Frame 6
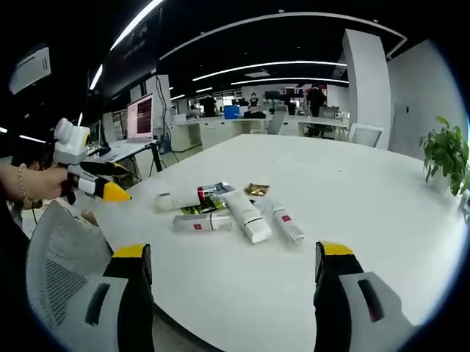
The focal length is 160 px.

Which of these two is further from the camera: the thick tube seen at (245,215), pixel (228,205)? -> Pixel (228,205), by depth.
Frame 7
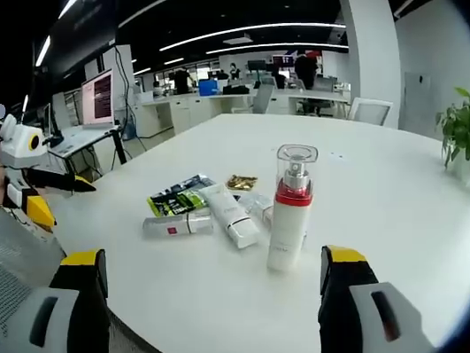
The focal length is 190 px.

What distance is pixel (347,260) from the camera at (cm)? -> Around 7.8 centimetres.
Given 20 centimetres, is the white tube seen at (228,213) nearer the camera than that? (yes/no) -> no
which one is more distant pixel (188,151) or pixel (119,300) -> Pixel (188,151) is further away.
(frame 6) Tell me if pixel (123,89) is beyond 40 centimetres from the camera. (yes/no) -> yes
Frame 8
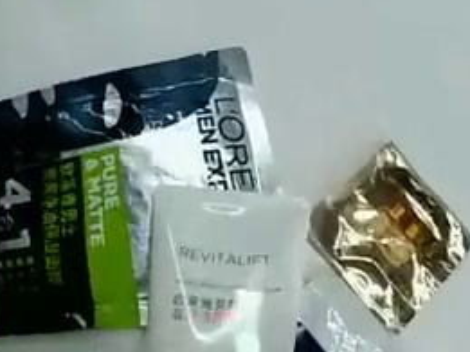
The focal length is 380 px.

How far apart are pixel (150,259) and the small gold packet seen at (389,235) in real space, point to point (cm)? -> Roughly 10.0 centimetres in a straight line.
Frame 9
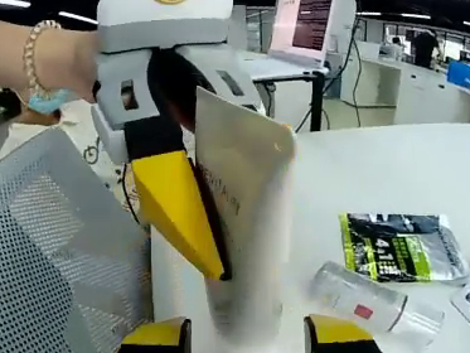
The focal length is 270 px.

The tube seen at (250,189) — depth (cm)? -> That's 6.9 centimetres.
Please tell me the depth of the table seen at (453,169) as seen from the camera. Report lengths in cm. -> Looks like 40.7 centimetres.
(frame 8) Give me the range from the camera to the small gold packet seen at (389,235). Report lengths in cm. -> Roughly 15.3 centimetres from the viewpoint.
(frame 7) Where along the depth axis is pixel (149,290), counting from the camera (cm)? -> It's roughly 20.9 centimetres from the lens.
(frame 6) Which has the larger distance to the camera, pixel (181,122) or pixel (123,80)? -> Pixel (181,122).
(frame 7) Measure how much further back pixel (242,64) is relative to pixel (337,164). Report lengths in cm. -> Roughly 481.4 centimetres farther from the camera.
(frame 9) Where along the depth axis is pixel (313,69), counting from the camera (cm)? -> Roughly 57.2 centimetres from the viewpoint.
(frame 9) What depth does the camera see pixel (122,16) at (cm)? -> That's 11.1 centimetres.
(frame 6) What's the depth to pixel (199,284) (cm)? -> It's about 19.6 centimetres away.
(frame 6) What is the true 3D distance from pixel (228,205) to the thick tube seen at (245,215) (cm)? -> Around 7.9 centimetres.
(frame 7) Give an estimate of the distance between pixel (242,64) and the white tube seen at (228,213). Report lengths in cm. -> I get 620.7 centimetres.
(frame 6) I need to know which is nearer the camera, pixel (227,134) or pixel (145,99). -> I'd say pixel (145,99).
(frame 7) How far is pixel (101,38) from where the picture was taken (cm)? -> 37.3 centimetres or so.
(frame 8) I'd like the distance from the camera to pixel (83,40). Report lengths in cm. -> The camera is 19.1 centimetres from pixel (83,40).
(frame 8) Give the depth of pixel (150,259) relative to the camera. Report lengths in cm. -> About 13.9 centimetres from the camera.
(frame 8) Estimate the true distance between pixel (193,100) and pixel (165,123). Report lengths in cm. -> I'd say 1.8 centimetres.
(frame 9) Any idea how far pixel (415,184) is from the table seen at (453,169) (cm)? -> 15.4 centimetres
